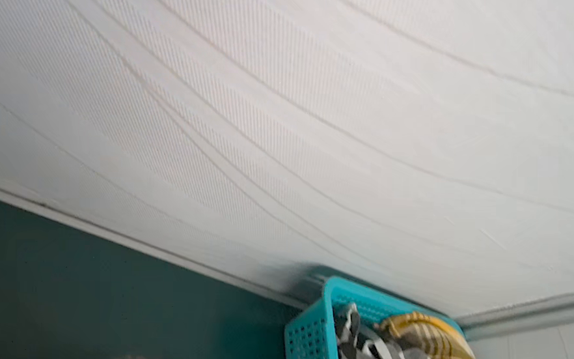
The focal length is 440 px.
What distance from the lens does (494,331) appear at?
754 millimetres

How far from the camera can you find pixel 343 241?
1.748 feet

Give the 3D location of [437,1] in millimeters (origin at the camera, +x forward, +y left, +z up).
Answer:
(291, -80, 93)

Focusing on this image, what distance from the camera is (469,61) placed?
330 mm

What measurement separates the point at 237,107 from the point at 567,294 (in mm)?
578

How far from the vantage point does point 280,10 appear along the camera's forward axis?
0.283 meters

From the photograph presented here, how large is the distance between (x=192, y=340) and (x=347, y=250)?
0.694 ft

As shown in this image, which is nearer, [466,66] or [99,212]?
[466,66]

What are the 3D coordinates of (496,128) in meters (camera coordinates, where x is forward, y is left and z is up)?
(0.388, -0.150, 0.033)

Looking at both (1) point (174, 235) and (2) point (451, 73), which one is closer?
(2) point (451, 73)

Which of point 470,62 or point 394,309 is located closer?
point 470,62

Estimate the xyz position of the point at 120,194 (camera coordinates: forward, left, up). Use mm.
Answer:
(426, 173, -14)

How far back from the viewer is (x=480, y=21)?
30.6 centimetres

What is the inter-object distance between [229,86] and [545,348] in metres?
0.627

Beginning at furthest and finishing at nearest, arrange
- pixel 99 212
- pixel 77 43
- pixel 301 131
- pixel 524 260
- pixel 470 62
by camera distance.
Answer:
pixel 524 260, pixel 99 212, pixel 301 131, pixel 470 62, pixel 77 43

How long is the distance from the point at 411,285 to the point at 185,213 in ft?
1.149

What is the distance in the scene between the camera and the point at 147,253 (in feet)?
1.635

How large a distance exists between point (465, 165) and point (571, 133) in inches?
2.74

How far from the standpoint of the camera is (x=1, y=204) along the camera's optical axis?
15.09 inches

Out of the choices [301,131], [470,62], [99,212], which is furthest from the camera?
[99,212]

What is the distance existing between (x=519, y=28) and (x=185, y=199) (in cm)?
28.8

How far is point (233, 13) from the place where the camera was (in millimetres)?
280

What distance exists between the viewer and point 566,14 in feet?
1.013
